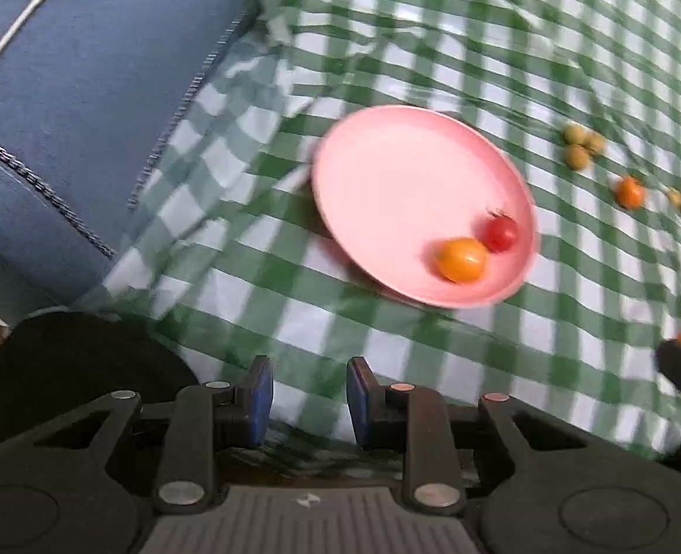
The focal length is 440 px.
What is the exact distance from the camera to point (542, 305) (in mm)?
340

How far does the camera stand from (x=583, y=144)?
447 mm

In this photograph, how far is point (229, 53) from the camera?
0.371 m

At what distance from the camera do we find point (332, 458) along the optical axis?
0.296 meters

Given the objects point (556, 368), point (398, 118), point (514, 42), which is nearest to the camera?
point (556, 368)

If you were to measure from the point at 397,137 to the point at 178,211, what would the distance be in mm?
208

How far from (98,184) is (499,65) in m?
0.484

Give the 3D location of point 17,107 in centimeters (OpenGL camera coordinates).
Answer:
(-16.0, 8.4, -15.9)

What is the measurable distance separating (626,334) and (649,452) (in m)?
0.116

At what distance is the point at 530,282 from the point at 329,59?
0.300 meters

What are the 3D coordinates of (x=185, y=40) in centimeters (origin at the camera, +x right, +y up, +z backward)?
(-11.5, 17.8, -27.7)

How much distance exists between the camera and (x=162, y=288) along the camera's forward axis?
0.265m

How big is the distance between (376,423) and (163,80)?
0.897 ft

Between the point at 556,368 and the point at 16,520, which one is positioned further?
the point at 556,368

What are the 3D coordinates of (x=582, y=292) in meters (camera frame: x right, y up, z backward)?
(0.222, -0.016, -0.354)

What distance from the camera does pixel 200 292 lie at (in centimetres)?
27.8

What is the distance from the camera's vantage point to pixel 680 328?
0.355 meters

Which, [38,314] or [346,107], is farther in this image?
[346,107]

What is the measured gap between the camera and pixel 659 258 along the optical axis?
394 mm

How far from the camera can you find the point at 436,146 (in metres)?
0.384

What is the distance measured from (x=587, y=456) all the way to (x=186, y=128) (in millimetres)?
331

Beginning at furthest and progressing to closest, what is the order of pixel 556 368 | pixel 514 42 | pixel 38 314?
pixel 514 42
pixel 556 368
pixel 38 314

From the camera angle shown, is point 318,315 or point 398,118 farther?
point 398,118
